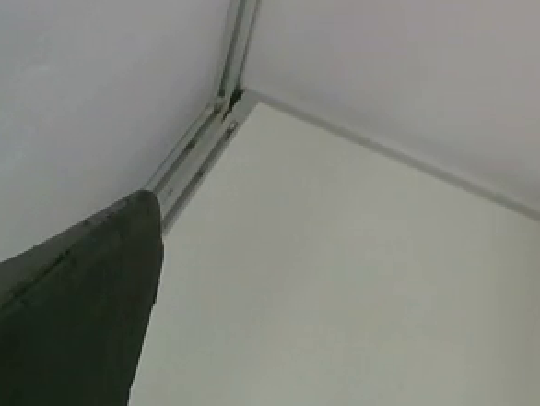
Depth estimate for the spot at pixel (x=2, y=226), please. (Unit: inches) I'd say 22.8 in.
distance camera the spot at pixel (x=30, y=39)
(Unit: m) About 0.492 m.
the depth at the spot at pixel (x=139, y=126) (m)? About 0.767 m from the camera.
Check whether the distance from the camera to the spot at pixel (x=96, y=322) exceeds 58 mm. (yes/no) yes
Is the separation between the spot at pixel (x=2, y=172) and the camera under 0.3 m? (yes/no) no
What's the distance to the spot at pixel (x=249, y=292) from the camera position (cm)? 77.0 cm.
